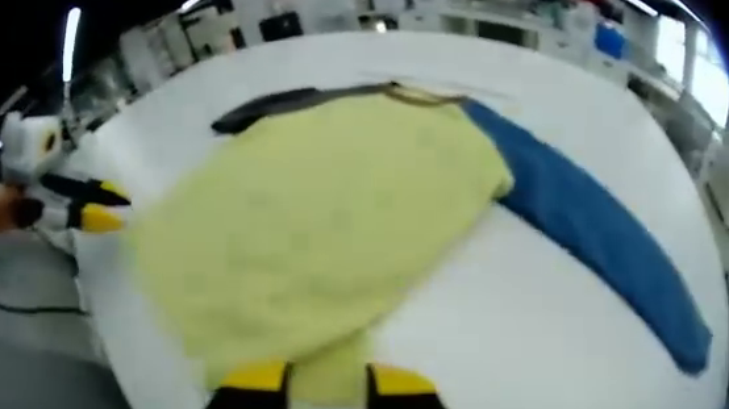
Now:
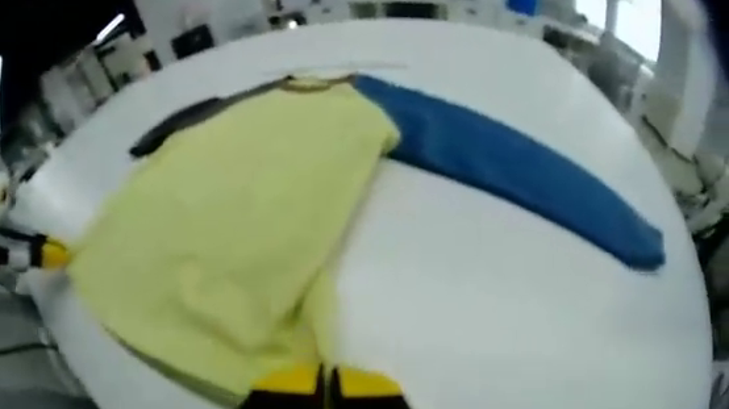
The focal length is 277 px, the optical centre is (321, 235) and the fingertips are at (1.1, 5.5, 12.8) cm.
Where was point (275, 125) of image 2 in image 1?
[380, 136]
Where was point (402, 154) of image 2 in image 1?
[512, 202]
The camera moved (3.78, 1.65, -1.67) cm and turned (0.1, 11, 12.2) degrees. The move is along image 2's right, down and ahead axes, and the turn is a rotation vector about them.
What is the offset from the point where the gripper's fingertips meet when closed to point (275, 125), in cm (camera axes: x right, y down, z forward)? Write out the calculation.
Match in image 1: (380, 136)
Lens distortion: too large to triangulate
Estimated depth ≈ 29.2 cm
Right of the camera ≈ -5.2 cm
Down from the camera ≈ -12.5 cm
From the fingertips = (right, down, depth) − fingertips = (-5.2, -12.5, 29.2) − (1.1, 5.5, 12.8) = (-6.3, -18.0, 16.4) cm
Would the fingertips close on that exact spot? no
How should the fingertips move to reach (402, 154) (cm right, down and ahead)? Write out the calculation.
Match in image 1: (512, 202)
Lens distortion: too large to triangulate
Estimated depth ≈ 23.4 cm
Right of the camera ≈ 7.2 cm
Down from the camera ≈ -7.4 cm
From the fingertips = (right, down, depth) − fingertips = (7.2, -7.4, 23.4) − (1.1, 5.5, 12.8) = (6.1, -12.9, 10.6) cm
Would the fingertips close on that exact spot? no
